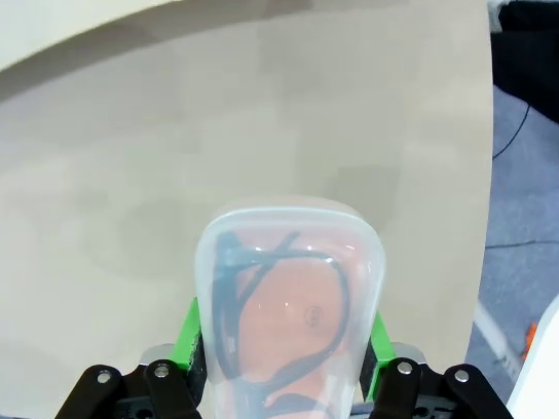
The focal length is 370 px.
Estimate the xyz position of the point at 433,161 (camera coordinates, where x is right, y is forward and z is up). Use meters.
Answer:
(0.100, 0.227, 0.032)

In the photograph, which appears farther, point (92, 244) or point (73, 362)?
point (73, 362)

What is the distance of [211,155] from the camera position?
220mm

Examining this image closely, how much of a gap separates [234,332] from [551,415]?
605 mm

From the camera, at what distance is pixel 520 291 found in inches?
52.51

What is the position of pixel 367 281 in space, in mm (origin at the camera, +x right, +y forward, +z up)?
(28, 115, -23)

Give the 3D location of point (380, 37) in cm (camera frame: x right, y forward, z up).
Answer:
(5.7, 19.3, 10.0)

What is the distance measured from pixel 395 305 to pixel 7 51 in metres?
0.306

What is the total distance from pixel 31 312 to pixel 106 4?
0.269 meters

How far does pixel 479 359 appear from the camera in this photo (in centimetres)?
145.2

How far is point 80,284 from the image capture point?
0.847ft

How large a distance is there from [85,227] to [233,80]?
5.64 inches

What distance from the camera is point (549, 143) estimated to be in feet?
3.543

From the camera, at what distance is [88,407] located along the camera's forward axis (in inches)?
3.10

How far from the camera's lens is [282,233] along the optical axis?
0.113m

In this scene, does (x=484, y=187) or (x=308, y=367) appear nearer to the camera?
(x=308, y=367)

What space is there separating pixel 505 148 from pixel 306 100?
3.870 ft

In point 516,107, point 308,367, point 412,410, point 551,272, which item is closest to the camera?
point 412,410

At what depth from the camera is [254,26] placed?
0.620ft

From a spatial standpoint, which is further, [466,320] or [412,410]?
[466,320]

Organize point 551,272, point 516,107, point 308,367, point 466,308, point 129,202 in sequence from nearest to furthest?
point 308,367 < point 129,202 < point 466,308 < point 516,107 < point 551,272

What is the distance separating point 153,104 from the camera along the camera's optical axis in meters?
0.205

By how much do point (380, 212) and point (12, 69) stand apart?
0.264 metres
